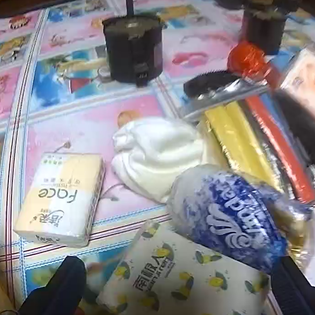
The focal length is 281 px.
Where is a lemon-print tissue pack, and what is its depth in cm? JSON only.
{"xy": [184, 293], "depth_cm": 12.5}
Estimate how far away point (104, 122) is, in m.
0.240
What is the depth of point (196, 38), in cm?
35.7
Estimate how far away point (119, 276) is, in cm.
13.2
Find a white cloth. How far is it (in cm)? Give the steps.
Pixel: (157, 158)
Endpoints: (123, 183), (186, 122)
Size in pixels = sqrt((186 - 123)^2 + (183 - 122)^2) = 88 px
Actual size: about 5.8 cm
Depth = focal length * actual size / size in pixels = 281 * 5.8 / 88 = 18.5 cm
